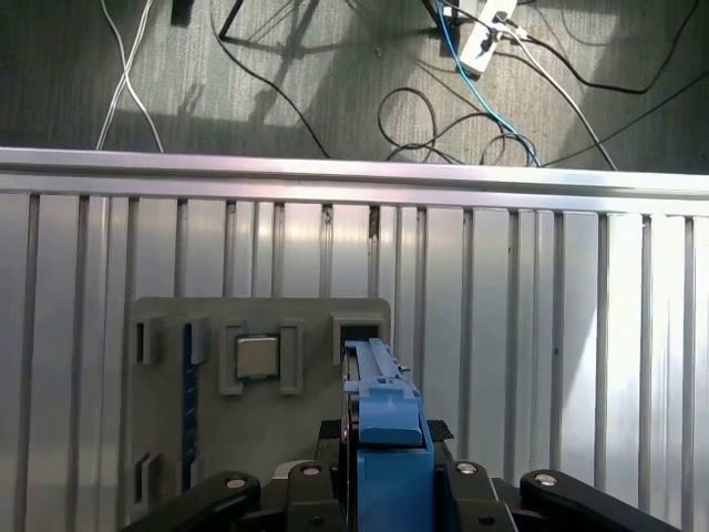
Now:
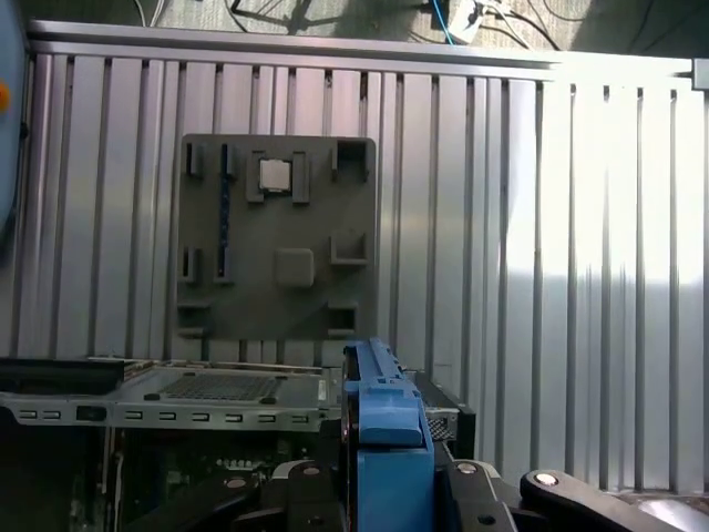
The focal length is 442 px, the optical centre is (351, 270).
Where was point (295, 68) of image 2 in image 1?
[282, 202]
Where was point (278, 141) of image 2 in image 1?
[261, 305]
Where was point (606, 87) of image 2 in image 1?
[688, 218]
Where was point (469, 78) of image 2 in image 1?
[512, 210]
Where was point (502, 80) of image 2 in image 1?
[555, 212]
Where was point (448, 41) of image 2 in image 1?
[458, 70]
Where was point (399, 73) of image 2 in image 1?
[420, 206]
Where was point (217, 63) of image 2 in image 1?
[179, 198]
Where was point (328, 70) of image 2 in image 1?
[326, 203]
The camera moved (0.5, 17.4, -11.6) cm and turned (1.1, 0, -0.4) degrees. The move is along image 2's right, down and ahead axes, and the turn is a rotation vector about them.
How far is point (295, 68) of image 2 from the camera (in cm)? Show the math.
In image 1: (282, 202)
Lens distortion: small
Corrected for the turn = (282, 202) rotated by (-1.1, 0, 0.4) degrees = (283, 210)
Parallax in y = 210 − 68 = 142 px
Pixels from centre = 210 − 270 = -60 px
Depth = (focal length × move down − pixels from centre × move ahead) ÷ parallax = (442 × 17.4 − (-60) × (-11.6)) ÷ 142 = (7690.8 − 696) ÷ 142 = 6994.8 ÷ 142 = 49.3 cm
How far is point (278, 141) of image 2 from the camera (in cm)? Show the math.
In image 1: (261, 305)
Lens distortion: small
Corrected for the turn = (261, 305) rotated by (-1.1, 0, 0.4) degrees = (261, 313)
Parallax in y = 313 − 141 = 172 px
Pixels from centre = 313 − 270 = 43 px
Depth = (focal length × move down − pixels from centre × move ahead) ÷ parallax = (442 × 17.4 − 43 × (-11.6)) ÷ 172 = (7690.8 − (-498.8)) ÷ 172 = 8189.6 ÷ 172 = 47.6 cm
